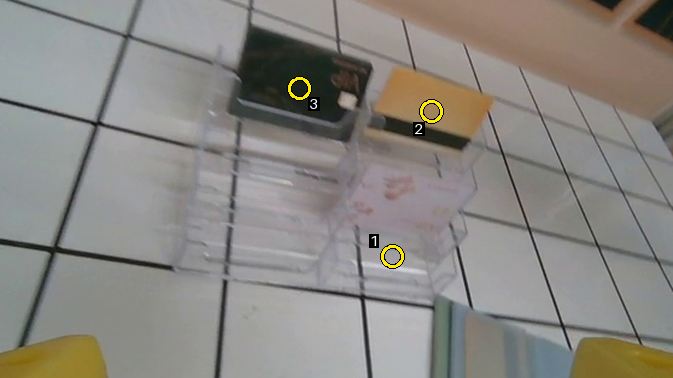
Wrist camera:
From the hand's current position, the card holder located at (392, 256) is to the right.
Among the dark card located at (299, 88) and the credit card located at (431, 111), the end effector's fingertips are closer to the dark card.
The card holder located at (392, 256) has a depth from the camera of 0.375 m.
